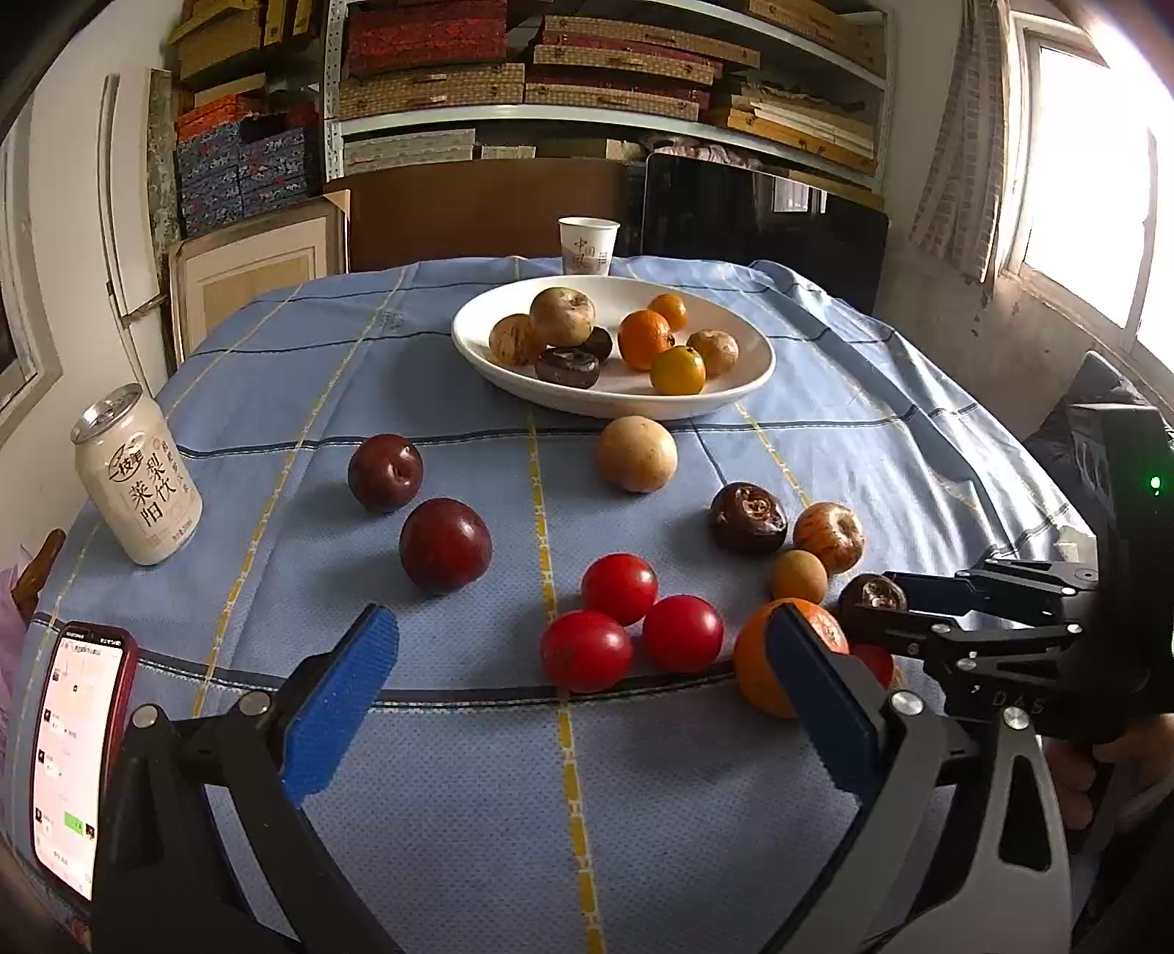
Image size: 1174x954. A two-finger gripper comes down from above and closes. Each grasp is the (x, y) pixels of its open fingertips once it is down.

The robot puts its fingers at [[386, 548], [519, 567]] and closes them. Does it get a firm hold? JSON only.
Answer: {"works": true}

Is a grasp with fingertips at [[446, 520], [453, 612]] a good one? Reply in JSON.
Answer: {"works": true}

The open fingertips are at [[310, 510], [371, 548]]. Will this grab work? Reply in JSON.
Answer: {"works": false, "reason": "misses"}

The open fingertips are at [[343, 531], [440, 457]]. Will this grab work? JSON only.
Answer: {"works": true}

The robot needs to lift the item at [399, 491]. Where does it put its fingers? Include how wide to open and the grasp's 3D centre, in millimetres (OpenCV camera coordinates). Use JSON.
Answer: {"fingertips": [[335, 505], [444, 472]], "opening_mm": 62, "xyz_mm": [-100, 2, 222]}

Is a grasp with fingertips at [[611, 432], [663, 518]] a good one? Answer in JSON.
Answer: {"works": false, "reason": "blocked"}

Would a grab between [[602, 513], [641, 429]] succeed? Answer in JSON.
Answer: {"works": false, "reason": "blocked"}

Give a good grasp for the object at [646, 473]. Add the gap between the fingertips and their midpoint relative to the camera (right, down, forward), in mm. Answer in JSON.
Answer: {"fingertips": [[567, 467], [699, 473]], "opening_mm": 73, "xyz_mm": [30, -7, 246]}

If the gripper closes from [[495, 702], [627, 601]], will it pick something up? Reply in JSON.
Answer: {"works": false, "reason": "blocked"}

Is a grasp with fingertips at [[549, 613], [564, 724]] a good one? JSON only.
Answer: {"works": true}

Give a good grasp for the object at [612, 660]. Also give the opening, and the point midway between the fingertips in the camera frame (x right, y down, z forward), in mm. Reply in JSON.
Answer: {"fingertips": [[524, 660], [643, 669]], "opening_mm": 45, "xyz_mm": [2, 69, 161]}

